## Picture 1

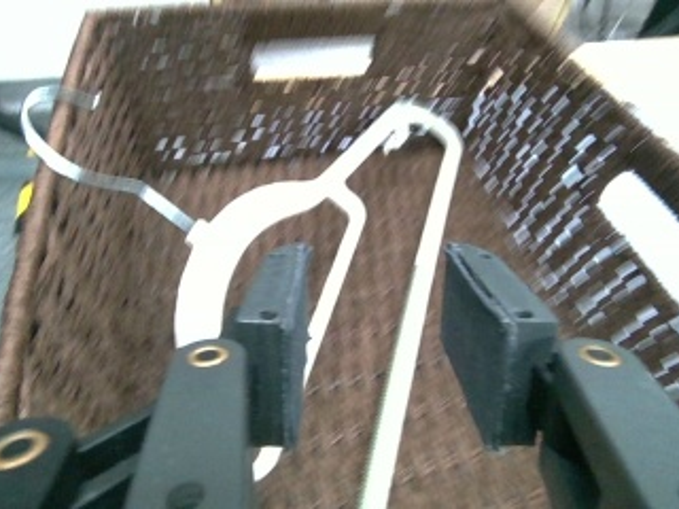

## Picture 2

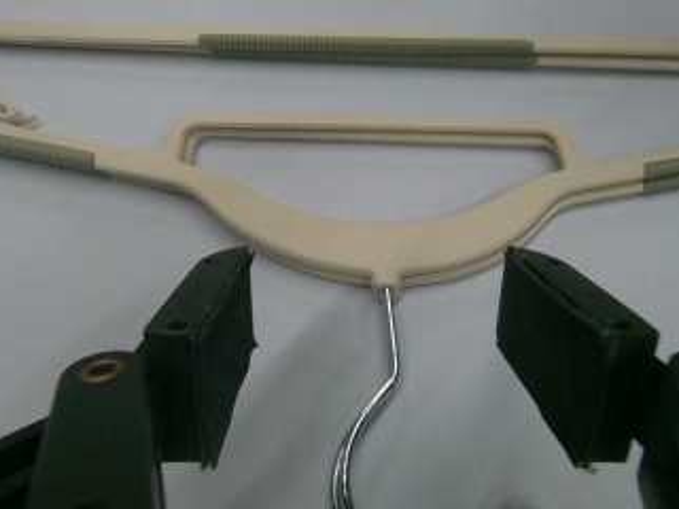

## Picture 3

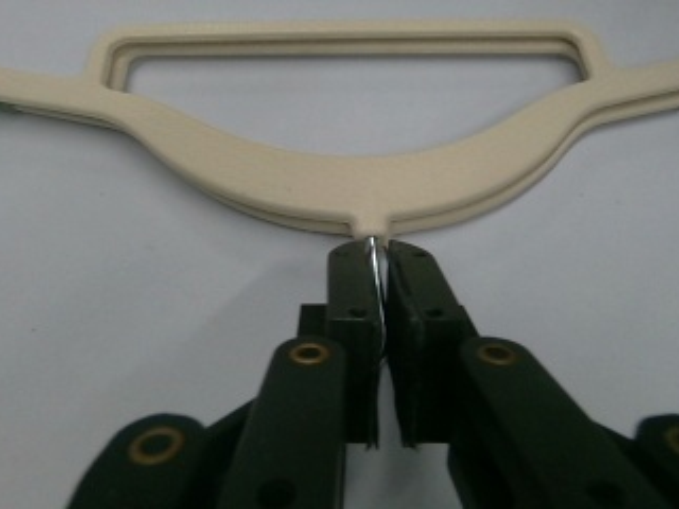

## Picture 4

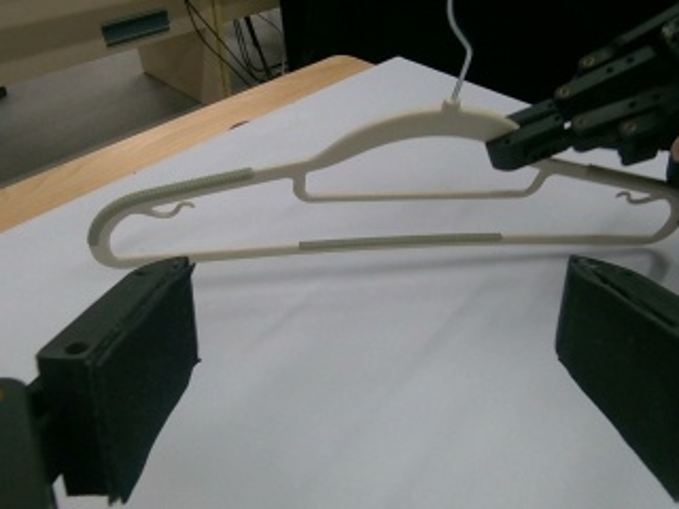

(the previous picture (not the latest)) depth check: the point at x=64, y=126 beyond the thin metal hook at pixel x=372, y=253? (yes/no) yes
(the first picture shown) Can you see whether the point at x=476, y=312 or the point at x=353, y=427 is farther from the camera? Of the point at x=476, y=312 and the point at x=353, y=427, the one sitting further away is the point at x=353, y=427.
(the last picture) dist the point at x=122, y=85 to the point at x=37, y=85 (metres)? The point at x=37, y=85 lies at a distance from the point at x=122, y=85 of about 0.351m.
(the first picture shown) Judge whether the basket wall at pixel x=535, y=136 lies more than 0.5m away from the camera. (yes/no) no
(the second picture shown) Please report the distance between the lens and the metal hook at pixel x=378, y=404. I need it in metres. The metal hook at pixel x=378, y=404 has a depth from the camera of 0.130m.
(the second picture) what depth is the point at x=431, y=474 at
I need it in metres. From the lens, the point at x=431, y=474 is about 0.121m away.
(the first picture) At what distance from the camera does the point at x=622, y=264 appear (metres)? The distance between the lens and the point at x=622, y=264 is 0.239m.
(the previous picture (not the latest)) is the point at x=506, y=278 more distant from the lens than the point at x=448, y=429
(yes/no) yes
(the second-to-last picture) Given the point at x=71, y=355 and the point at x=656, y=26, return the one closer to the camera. Between the point at x=71, y=355 and the point at x=656, y=26, the one more in the foreground is the point at x=71, y=355.
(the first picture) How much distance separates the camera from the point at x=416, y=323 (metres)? The distance between the camera and the point at x=416, y=323 comes out to 0.272m.
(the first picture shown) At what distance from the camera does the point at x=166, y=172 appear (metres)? The point at x=166, y=172 appears at a camera distance of 0.327m.
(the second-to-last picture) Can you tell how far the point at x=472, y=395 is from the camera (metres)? The depth of the point at x=472, y=395 is 0.064m.
